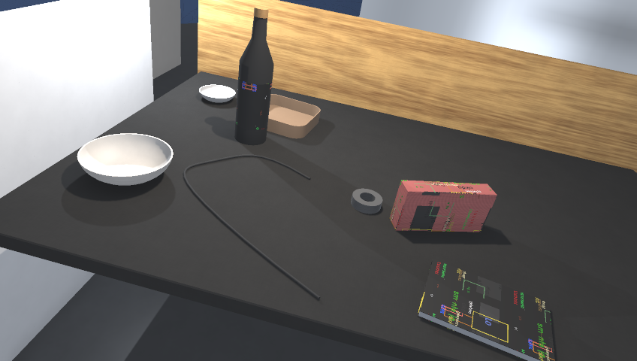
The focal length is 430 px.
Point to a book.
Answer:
(487, 313)

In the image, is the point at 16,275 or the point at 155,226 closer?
the point at 155,226

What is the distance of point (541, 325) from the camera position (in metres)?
0.65

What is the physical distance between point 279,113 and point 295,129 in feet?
0.48

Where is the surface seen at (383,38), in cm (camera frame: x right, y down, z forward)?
(18.4, -40.1, 122.1)

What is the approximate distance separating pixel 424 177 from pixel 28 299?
3.449ft

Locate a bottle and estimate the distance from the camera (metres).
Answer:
[255, 84], 0.938 metres

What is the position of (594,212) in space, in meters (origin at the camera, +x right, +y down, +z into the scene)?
(0.644, 0.074, 1.005)

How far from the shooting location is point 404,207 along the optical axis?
79.2cm

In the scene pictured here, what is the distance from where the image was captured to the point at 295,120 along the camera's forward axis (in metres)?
1.17

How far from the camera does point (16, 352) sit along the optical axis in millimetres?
1119

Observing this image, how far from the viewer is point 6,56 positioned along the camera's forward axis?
0.88 meters

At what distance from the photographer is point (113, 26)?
3.892 ft

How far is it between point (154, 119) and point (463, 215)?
0.74 metres

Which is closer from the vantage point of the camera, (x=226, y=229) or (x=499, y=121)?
(x=226, y=229)

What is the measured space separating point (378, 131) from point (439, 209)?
0.44 m

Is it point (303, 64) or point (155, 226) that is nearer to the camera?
point (155, 226)

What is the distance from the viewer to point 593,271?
812 millimetres

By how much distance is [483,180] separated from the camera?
1.05 metres
